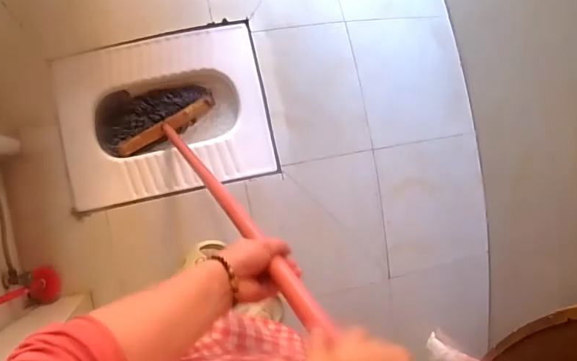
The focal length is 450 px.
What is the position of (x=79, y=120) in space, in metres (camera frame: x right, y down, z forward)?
(-0.609, -0.187, 1.223)

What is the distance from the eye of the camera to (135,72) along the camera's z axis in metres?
1.25

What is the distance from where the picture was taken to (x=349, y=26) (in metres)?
1.38

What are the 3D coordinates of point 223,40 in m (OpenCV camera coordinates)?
(-0.180, -0.419, 1.297)

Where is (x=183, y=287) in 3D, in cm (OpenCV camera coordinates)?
(-9.8, 10.1, 41.0)

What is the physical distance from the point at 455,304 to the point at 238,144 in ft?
3.02

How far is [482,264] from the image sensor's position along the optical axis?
1486 millimetres

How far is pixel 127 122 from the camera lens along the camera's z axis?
1.28m

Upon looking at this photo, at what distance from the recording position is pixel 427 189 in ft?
4.71

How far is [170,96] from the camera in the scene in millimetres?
1306

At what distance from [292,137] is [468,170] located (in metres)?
0.63

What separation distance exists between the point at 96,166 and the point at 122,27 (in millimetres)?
430

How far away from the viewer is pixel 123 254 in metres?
1.24

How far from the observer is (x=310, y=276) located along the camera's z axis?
1.37m

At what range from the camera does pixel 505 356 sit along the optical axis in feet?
3.83
